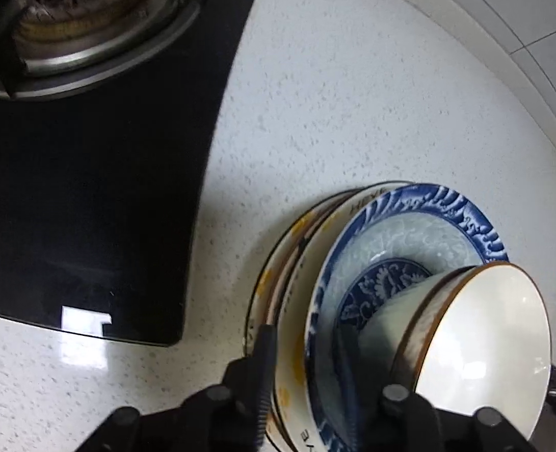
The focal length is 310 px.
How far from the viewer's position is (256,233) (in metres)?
0.204

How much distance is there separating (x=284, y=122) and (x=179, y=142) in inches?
3.12

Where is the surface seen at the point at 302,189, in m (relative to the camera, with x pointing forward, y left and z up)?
(0.219, -0.017, 0.026)

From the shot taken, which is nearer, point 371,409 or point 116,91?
point 371,409

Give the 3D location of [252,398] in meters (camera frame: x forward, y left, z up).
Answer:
(0.081, 0.008, -0.049)

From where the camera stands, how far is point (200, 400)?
7.4 cm

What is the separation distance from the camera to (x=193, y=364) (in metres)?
0.173

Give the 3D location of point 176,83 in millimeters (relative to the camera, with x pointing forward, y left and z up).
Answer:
(197, 73, 101)

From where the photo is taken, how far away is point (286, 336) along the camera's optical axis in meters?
0.134

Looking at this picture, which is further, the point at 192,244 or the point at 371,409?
the point at 192,244

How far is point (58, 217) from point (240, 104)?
0.144 m

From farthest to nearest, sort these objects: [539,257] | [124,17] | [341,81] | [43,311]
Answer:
[539,257] > [341,81] > [124,17] > [43,311]

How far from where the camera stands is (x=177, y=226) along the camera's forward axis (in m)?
0.184

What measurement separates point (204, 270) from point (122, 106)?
0.123m

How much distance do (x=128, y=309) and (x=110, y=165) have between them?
3.42 inches

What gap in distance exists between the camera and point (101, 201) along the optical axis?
0.168 m

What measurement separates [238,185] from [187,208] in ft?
0.123

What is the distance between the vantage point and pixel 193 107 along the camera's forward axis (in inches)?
7.83

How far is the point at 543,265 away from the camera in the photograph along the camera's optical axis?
381mm

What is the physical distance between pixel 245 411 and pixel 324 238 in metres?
0.091

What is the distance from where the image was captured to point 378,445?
2.48 inches

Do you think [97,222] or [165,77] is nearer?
[97,222]

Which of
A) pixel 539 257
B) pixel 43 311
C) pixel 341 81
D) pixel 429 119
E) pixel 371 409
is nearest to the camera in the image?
pixel 371 409
